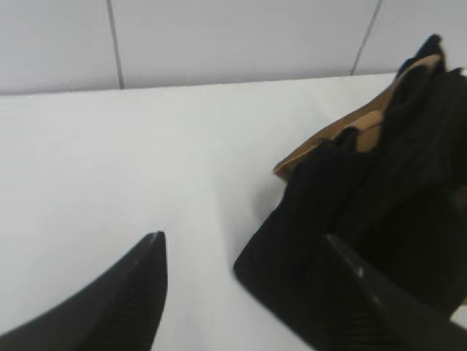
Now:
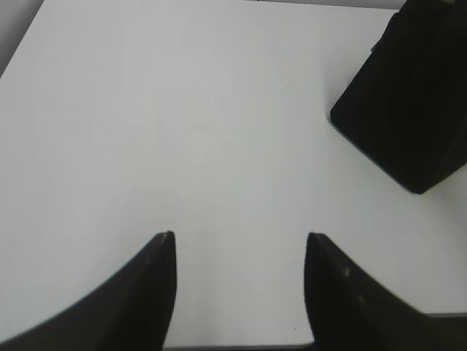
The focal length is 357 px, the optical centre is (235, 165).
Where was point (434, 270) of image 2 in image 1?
out of view
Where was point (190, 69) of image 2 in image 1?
out of view
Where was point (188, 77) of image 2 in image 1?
out of view
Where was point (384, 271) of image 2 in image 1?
out of view
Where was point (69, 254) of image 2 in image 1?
out of view
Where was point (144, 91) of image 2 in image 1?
out of view
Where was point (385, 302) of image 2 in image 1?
on the gripper
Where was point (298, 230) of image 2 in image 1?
out of view
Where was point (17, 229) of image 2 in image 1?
out of view
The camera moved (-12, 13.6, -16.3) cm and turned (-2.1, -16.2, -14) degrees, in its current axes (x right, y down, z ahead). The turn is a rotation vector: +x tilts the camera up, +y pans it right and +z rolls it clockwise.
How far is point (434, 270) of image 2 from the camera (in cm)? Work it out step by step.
In image 1: out of view, so can't triangulate
Depth by eye ≈ 39.1 cm
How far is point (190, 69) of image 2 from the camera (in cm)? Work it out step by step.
In image 1: out of view, so can't triangulate
Depth by eye ≈ 54.6 cm
